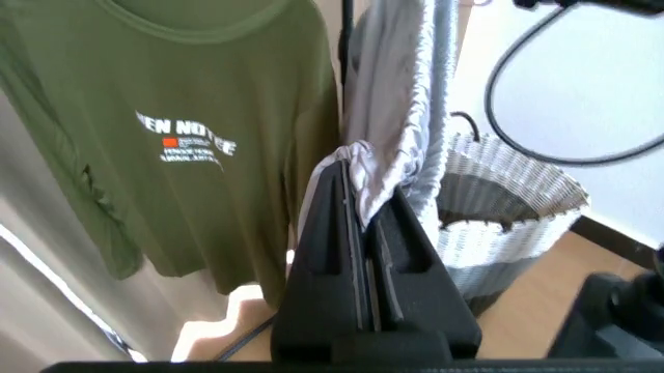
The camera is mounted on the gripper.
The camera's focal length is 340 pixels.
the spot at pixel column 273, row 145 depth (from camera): 40.7 cm
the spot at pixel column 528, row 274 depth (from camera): 117.0 cm
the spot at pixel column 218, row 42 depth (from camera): 34.0 cm
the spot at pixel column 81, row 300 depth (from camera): 66.3 cm
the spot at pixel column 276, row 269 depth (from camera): 60.5 cm
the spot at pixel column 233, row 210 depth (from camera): 51.3 cm
